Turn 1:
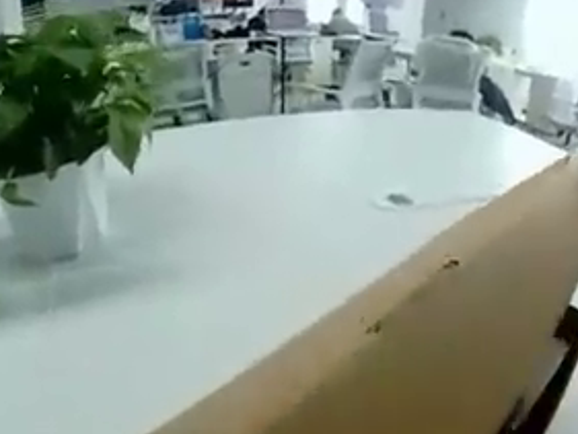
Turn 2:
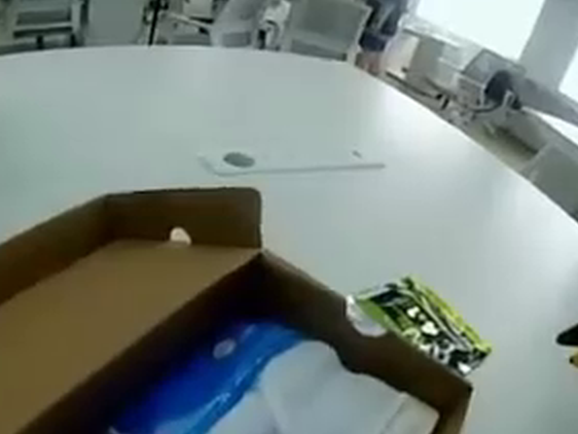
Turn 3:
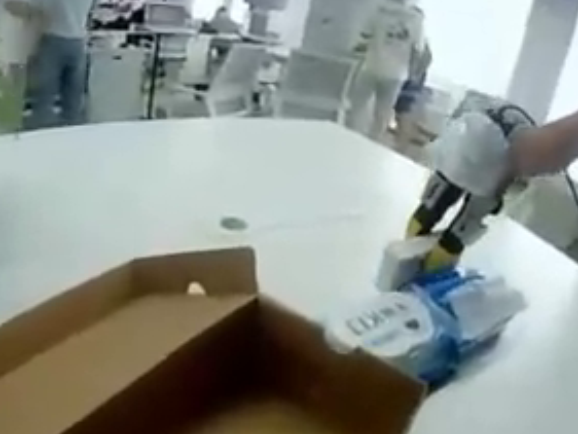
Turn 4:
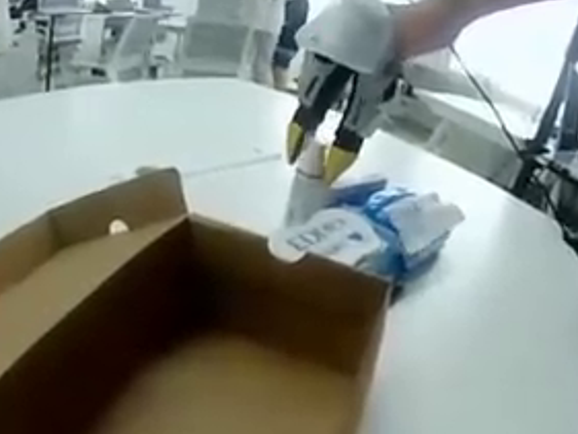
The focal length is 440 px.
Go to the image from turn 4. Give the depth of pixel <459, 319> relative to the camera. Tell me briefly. Roughly 16.7 in from the viewpoint.
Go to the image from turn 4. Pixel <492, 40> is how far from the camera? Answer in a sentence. I'd estimate 163.4 in.
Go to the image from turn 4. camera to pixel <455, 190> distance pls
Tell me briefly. 32.5 in.
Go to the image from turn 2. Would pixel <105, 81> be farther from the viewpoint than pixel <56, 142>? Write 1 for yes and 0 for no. 1
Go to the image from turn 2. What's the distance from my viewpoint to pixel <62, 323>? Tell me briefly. Roughly 8.4 in from the viewpoint.
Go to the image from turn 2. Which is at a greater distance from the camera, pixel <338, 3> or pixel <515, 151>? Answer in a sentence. That's pixel <515, 151>.
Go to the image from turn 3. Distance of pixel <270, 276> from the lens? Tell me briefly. About 20.8 in from the camera.
